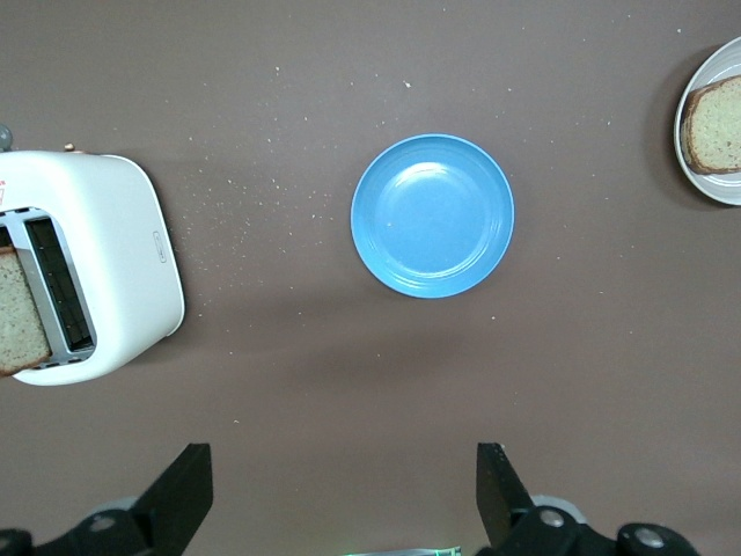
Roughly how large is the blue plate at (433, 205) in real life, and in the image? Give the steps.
Physical span: about 19.5 cm
Edge pixels: (432, 134), (432, 297)
Span in the image = 297 - 134 = 163 px
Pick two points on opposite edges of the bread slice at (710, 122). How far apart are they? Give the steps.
Physical span: about 10.2 cm
Edge pixels: (710, 85), (710, 173)
Span in the image = 173 - 85 = 88 px
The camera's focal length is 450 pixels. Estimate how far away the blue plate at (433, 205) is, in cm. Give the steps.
Depth = focal length * physical span / span in the image = 450 * 19.5 / 163 = 53.8 cm
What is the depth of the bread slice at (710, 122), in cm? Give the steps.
Depth = focal length * physical span / span in the image = 450 * 10.2 / 88 = 52.2 cm
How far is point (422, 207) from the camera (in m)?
0.555
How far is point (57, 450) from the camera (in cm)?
62.5
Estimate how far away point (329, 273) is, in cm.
57.9
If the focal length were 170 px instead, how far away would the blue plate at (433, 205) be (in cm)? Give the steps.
Depth = focal length * physical span / span in the image = 170 * 19.5 / 163 = 20.3 cm
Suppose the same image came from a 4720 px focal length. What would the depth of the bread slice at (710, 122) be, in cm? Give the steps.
Depth = focal length * physical span / span in the image = 4720 * 10.2 / 88 = 547.1 cm
